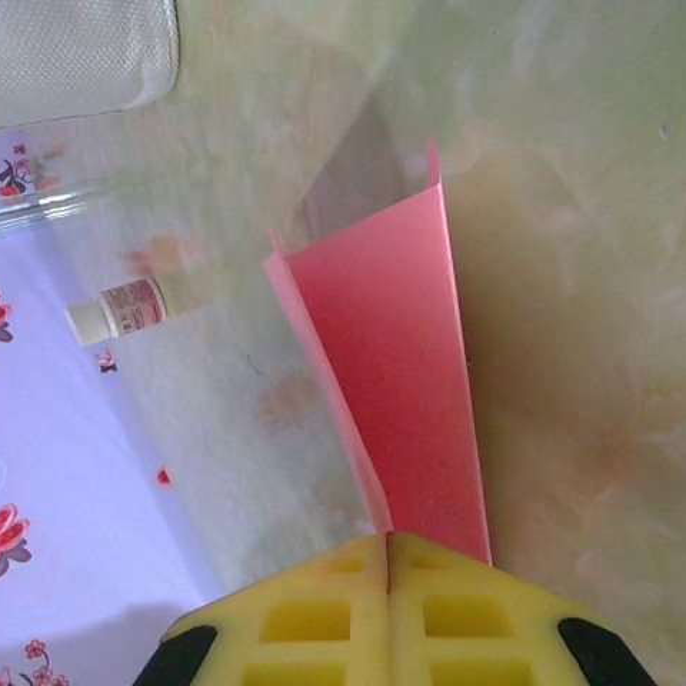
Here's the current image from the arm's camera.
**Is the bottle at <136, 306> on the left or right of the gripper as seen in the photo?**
Left!

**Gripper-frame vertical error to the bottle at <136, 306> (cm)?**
You'd move 4.4 centimeters down.

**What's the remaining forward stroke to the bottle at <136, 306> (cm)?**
Around 23.6 centimeters forward.

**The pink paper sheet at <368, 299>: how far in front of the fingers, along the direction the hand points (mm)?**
Estimated 39 millimeters.

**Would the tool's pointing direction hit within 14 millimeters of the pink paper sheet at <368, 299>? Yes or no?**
No.

